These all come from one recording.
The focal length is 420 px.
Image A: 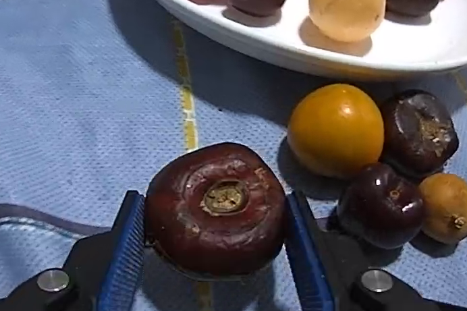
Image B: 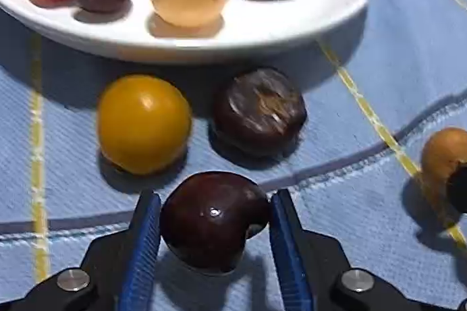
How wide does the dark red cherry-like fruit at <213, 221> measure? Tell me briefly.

0.025 m

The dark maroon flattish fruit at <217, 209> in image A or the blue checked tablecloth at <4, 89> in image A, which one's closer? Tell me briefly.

The dark maroon flattish fruit is nearer the lens.

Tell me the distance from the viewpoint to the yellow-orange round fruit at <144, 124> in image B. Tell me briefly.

About 0.147 m from the camera.

